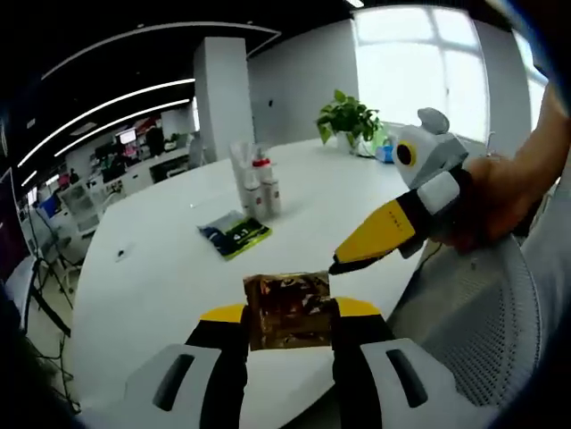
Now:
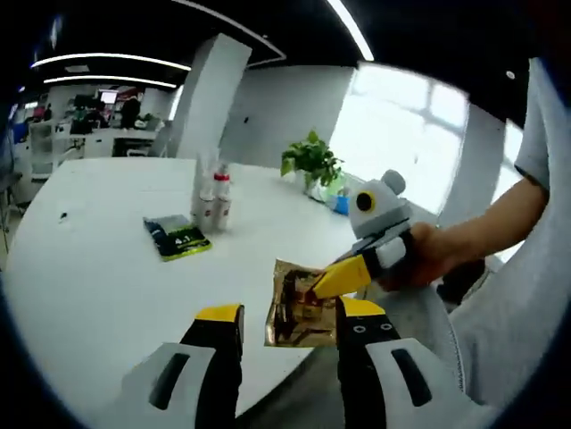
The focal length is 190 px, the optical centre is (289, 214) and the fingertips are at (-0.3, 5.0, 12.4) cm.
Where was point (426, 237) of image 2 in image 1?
[489, 172]
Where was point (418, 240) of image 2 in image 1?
[479, 178]
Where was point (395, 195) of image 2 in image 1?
[436, 136]
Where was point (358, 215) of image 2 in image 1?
[403, 169]
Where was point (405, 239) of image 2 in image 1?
[457, 176]
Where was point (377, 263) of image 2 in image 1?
[424, 209]
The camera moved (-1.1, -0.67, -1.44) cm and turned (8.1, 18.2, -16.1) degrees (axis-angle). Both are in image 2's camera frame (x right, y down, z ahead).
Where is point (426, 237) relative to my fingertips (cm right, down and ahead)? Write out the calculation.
In image 1: (489, 172)
Lens distortion: too large to triangulate
Depth by eye: about 18.1 cm
Right of the camera: about 16.4 cm
Down from the camera: about 2.7 cm
From the fingertips = (right, down, depth) - fingertips = (16.4, 2.7, 18.1) - (-0.3, 5.0, 12.4) = (16.7, -2.3, 5.7) cm
Would closing now pinch that exact spot? no
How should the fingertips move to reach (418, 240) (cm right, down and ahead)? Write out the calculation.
In image 1: (479, 178)
Lens distortion: too large to triangulate
Depth by eye: about 18.4 cm
Right of the camera: about 15.3 cm
Down from the camera: about 3.1 cm
From the fingertips = (right, down, depth) - fingertips = (15.3, 3.1, 18.4) - (-0.3, 5.0, 12.4) = (15.6, -1.9, 6.0) cm
Would closing now pinch that exact spot? no
